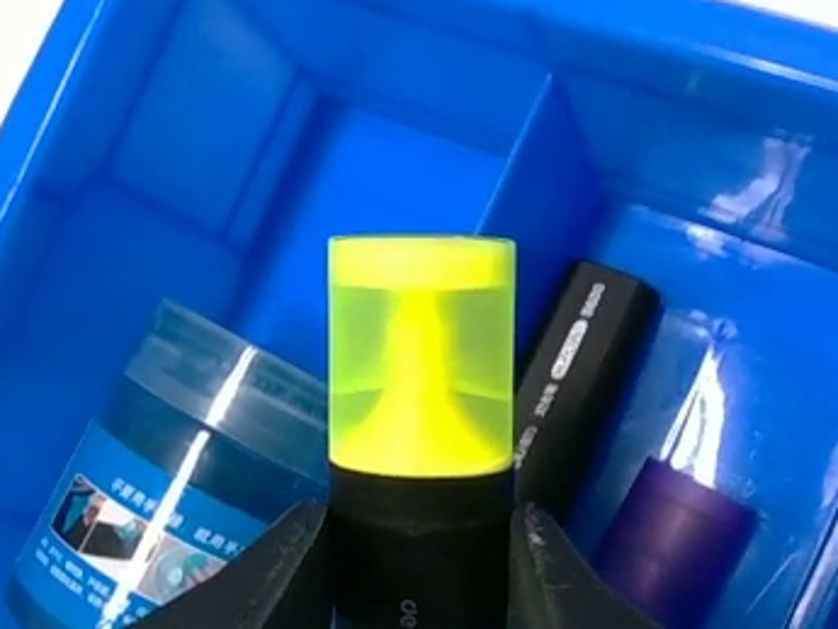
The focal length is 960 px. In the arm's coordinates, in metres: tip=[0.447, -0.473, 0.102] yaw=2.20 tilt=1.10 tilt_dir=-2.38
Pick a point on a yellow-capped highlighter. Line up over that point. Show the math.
Yellow-capped highlighter: pixel (421, 307)
Where the gripper would land: (421, 526)
Offset right in the image ≈ 0.010 m
Offset up in the image ≈ 0.025 m
Image right, in the arm's axes = (cos(yaw), sin(yaw)) = (cos(2.20), sin(2.20)) = (-0.589, 0.808)
Image up, in the arm's axes = (-sin(yaw), cos(yaw)) = (-0.808, -0.589)
Move = offset right × image right + offset up × image up = 0.010 × (-0.589, 0.808) + 0.025 × (-0.808, -0.589) = (-0.026, -0.007) m
Target = tip + move = (0.447, -0.473) + (-0.026, -0.007) = (0.421, -0.480) m
Distance to move = √((-0.026)² + (-0.007)²) = 0.027 m
Lined up before the move (within 0.02 m)? 0.027 ≥ 0.02, so no
